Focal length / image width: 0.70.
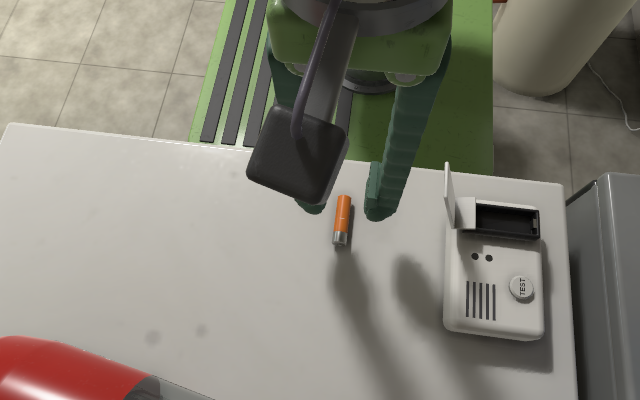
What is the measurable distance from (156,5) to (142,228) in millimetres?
1489

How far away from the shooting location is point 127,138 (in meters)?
0.485

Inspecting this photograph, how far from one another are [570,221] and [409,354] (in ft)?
0.875

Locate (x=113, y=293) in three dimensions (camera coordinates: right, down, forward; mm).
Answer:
(-194, 88, 424)

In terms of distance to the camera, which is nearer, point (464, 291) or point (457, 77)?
point (464, 291)

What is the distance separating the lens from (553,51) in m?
1.287

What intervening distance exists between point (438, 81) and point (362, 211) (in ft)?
0.831

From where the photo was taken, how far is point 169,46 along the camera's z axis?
1592mm

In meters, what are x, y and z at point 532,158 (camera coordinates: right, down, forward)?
(0.661, -0.129, 1.403)

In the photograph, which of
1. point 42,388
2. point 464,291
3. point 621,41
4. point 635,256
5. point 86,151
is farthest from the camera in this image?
point 621,41

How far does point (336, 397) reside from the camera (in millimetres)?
387

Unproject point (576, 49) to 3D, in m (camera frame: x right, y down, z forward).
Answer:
(0.722, -0.424, 1.270)

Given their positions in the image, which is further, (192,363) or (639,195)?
(639,195)

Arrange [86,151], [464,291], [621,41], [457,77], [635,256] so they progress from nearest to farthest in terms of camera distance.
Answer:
1. [464,291]
2. [635,256]
3. [86,151]
4. [457,77]
5. [621,41]

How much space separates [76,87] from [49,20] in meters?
0.334

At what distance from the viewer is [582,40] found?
123.6cm

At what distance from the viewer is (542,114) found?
1.460m

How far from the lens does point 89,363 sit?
1.082ft

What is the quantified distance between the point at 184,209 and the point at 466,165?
0.560m

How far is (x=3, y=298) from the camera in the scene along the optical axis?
0.424 meters

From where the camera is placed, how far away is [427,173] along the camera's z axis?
46.2cm

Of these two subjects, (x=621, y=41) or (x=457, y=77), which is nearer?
(x=457, y=77)

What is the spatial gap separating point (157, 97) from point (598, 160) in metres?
1.431
